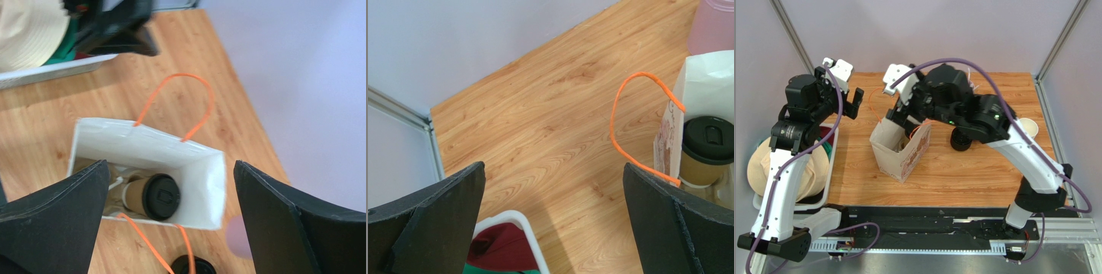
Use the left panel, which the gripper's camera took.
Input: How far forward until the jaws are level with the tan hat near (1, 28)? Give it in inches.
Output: 12.6 in more.
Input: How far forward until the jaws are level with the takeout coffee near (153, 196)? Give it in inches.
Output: 4.6 in more.
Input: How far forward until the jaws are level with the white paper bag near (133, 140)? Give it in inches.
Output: 6.3 in more.
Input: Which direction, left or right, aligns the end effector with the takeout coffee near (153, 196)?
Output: I'm going with left.
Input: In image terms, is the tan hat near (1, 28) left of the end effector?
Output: Yes
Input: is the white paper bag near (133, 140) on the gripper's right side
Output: No
